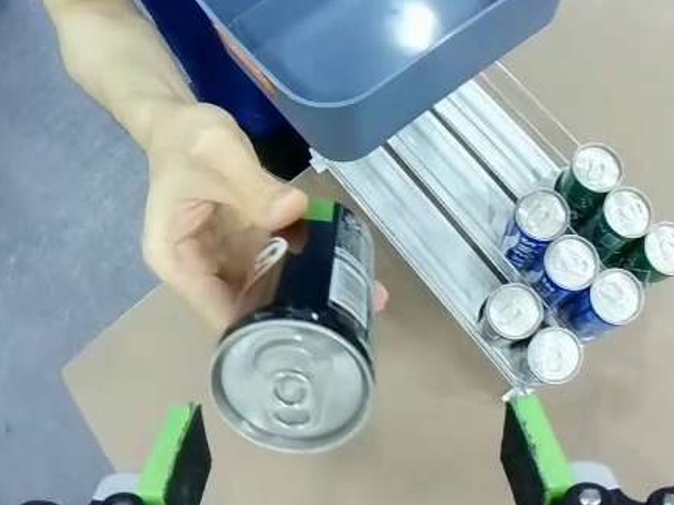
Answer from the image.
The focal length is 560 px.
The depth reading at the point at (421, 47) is 45cm.
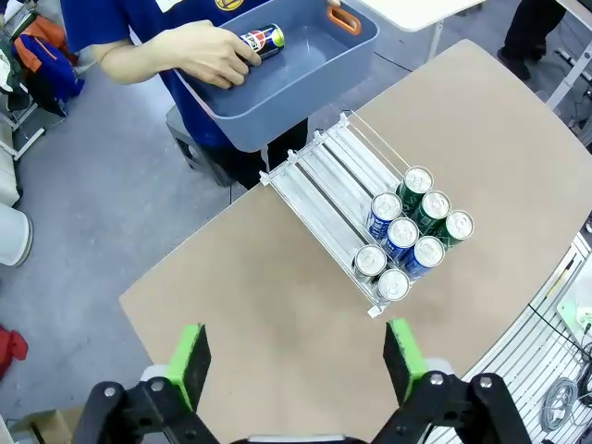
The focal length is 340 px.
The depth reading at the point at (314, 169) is 72cm.
